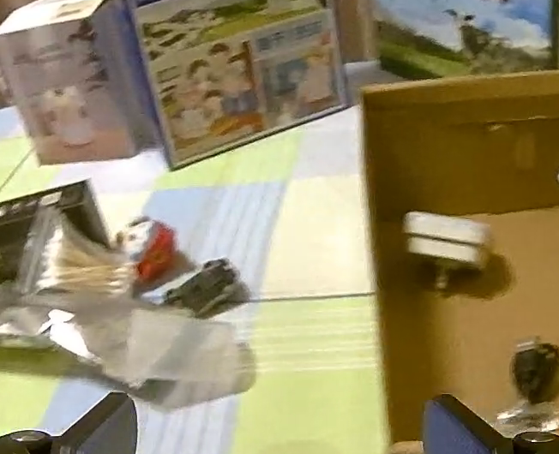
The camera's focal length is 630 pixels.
What is the depth value of the point at (45, 313)? [millimeters] Digits only. 451
I need the actual distance from the point at (226, 13) to the point at (489, 211), not the on-screen one. [millimeters] Digits only. 324
Along the viewing direction, how far away is the point at (176, 343)? [millimeters] Digits only. 431
Compute the depth of the point at (179, 21) in camera coordinates. [millimeters] Digits only. 612
Tell me if the point at (86, 149) is farther away than the point at (226, 13). Reply YES or NO. YES
